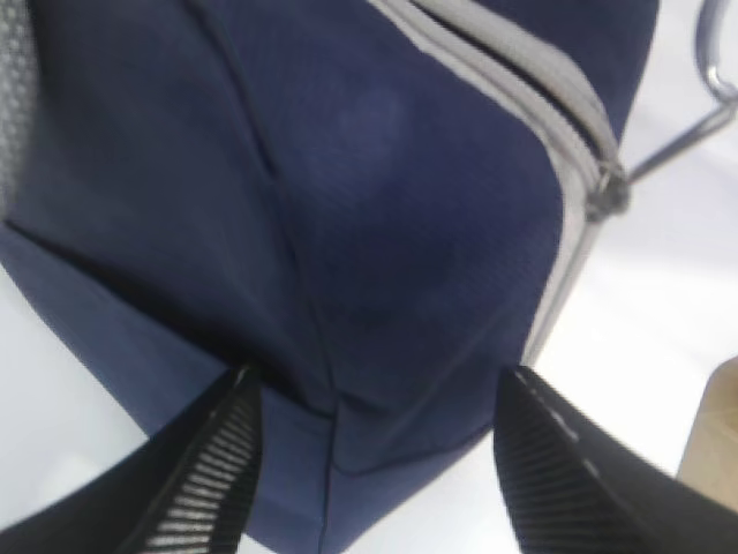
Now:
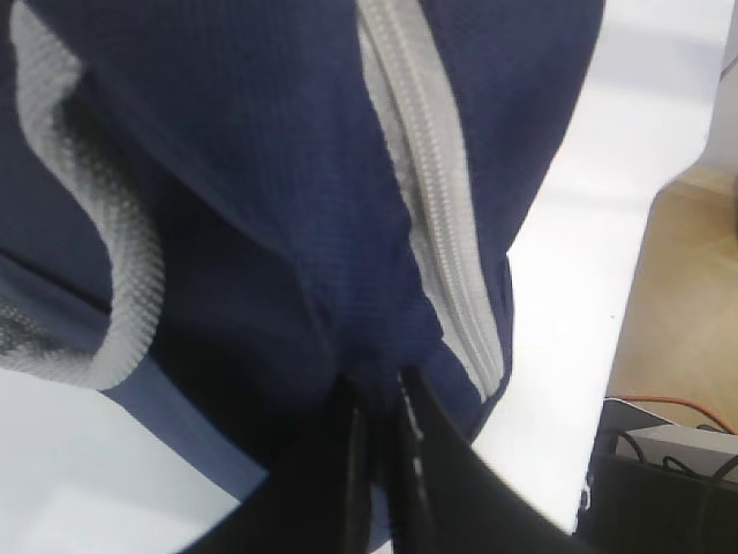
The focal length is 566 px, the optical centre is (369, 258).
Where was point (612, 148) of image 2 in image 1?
[679, 307]
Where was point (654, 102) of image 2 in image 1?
[725, 270]
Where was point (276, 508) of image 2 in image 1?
on the gripper
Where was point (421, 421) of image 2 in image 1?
on the gripper
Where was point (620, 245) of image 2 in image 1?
[676, 409]
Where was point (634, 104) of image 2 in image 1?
[706, 268]
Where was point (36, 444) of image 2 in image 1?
[36, 480]
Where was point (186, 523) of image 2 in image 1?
out of view
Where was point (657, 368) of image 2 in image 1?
hidden
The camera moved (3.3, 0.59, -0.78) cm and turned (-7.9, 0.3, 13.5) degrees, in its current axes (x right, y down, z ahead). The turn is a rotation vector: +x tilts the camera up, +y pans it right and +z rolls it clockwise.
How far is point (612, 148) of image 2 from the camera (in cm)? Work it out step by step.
Match in image 1: (679, 307)
Lens distortion: small
Corrected for the turn = (679, 307) rotated by (7.9, -0.3, -13.5) degrees = (671, 156)
Shift in x = 671 - 612 = 59 px
Pixels from centre = 671 - 369 = 302 px
Depth = (focal length × move right - pixels from centre × move ahead) / shift = (566 × 3.3 - 302 × (-0.78)) / 59 = (1867.8 - (-235.56)) / 59 = 2103.36 / 59 = 35.7 cm
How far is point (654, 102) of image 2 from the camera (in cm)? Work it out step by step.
Match in image 1: (725, 270)
Lens distortion: small
Corrected for the turn = (725, 270) rotated by (7.9, -0.3, -13.5) degrees = (710, 108)
Shift in x = 710 - 654 = 56 px
Pixels from centre = 710 - 369 = 341 px
Depth = (focal length × move right - pixels from centre × move ahead) / shift = (566 × 3.3 - 341 × (-0.78)) / 56 = (1867.8 - (-265.98)) / 56 = 2133.78 / 56 = 38.1 cm
